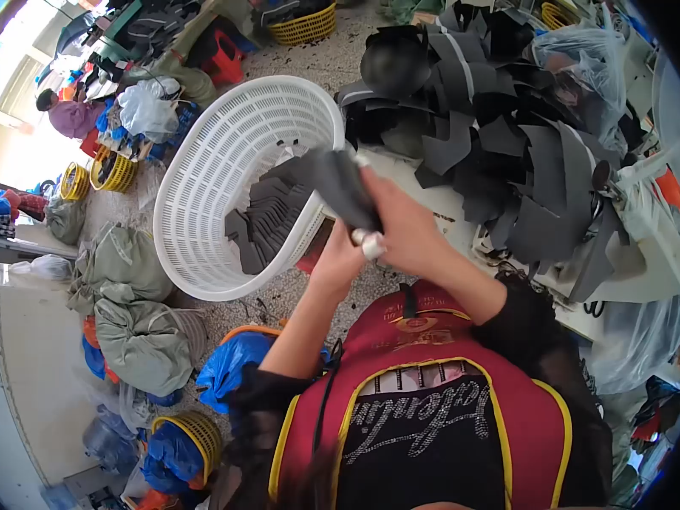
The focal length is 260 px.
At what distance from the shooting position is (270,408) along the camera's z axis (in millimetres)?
300

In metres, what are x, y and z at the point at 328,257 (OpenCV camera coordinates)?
(-0.013, 0.003, 0.294)

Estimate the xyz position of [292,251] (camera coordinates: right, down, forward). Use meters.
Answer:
(-0.093, -0.006, 0.504)

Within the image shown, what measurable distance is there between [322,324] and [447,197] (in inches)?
16.95

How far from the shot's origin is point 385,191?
269mm

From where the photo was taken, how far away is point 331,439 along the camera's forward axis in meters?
0.18

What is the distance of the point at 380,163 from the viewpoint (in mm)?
601

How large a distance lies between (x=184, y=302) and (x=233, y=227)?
0.90 m

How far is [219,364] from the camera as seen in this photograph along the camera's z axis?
0.86 meters

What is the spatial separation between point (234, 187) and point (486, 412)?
88.0 centimetres

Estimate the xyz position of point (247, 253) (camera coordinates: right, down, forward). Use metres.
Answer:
(-0.283, -0.005, 0.771)

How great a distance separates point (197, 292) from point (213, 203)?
1.168ft

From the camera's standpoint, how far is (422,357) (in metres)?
0.24

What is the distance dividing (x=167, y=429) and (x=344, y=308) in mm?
1307

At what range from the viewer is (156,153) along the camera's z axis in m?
1.58

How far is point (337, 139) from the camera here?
50.6cm

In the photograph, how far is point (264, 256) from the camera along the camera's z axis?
761 mm
